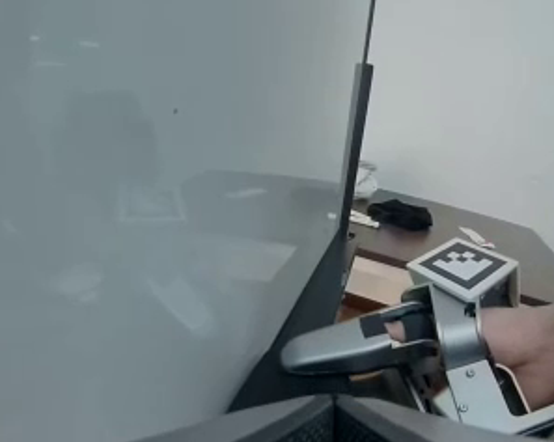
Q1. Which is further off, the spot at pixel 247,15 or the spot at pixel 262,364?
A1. The spot at pixel 262,364

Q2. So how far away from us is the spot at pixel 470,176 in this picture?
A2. About 45.1 inches

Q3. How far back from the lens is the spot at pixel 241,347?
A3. About 7.5 inches

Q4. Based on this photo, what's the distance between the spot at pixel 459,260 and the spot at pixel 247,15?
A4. About 8.4 inches

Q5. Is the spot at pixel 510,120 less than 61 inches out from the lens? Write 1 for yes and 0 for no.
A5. 1

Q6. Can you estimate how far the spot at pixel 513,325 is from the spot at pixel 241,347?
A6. About 7.5 inches

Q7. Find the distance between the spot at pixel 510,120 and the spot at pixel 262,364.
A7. About 57.0 inches

